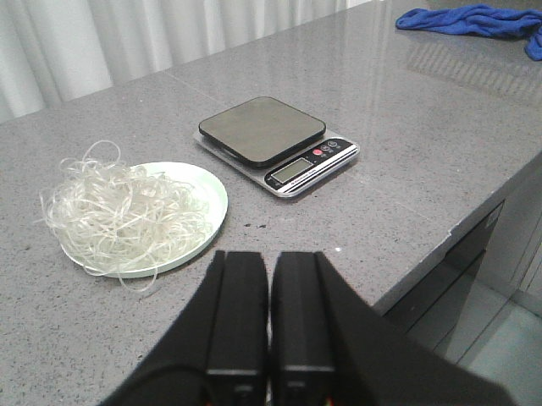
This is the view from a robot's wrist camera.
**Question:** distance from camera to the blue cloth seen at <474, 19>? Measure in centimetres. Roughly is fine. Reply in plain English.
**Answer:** It's about 92 centimetres away.

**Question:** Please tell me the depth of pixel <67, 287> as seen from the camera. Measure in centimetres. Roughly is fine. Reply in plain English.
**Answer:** Somewhere near 41 centimetres.

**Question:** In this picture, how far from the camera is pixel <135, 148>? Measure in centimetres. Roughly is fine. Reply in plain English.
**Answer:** Maybe 61 centimetres.

